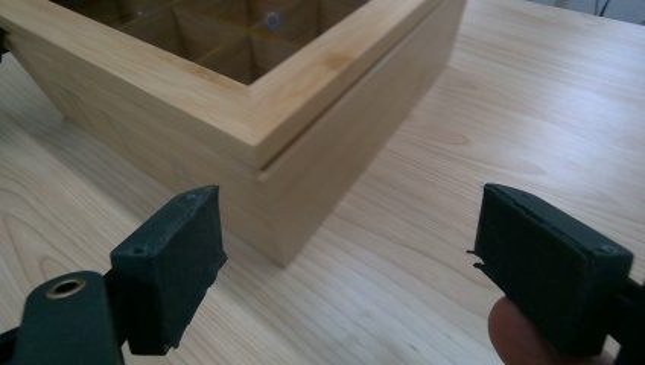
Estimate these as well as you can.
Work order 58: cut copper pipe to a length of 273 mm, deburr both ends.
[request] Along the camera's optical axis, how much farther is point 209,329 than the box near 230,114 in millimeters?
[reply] 37
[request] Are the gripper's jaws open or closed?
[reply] The gripper's jaws are open.
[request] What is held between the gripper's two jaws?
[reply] Nothing
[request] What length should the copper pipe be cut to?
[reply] The copper pipe should be cut to 273 mm.
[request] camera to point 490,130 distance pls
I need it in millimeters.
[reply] 237
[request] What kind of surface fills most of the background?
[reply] It is a light surface with a wood-grain pattern.
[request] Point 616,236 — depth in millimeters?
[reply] 181
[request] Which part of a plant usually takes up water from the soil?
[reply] The roots
